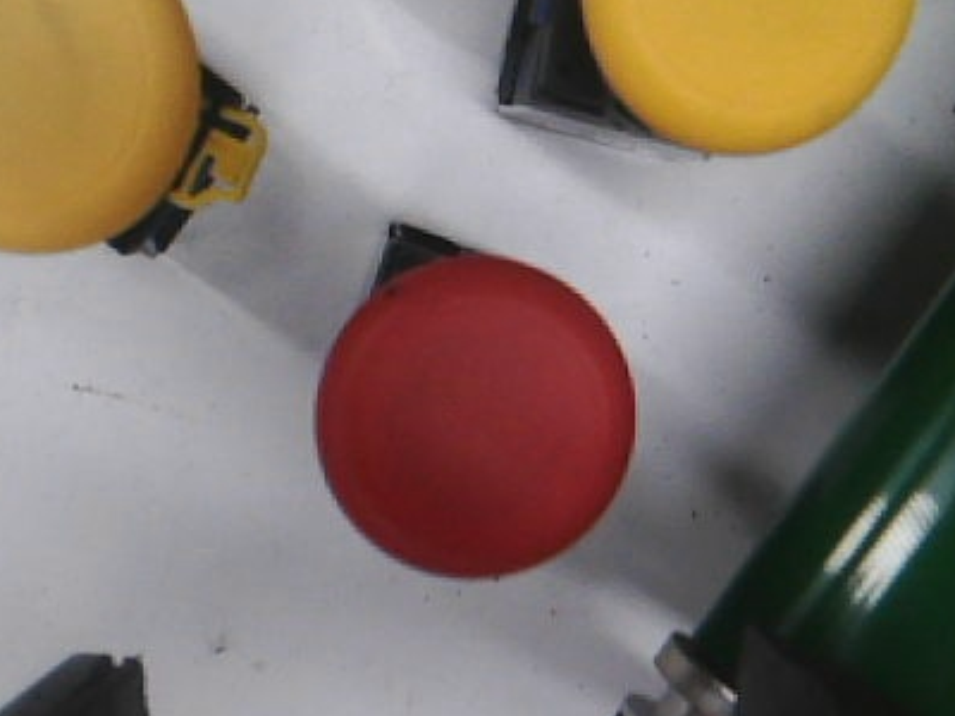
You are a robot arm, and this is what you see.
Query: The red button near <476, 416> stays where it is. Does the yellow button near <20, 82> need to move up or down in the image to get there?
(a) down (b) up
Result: a
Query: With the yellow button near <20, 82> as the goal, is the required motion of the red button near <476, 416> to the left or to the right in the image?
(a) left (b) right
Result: a
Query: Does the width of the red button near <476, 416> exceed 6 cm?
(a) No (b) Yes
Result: a
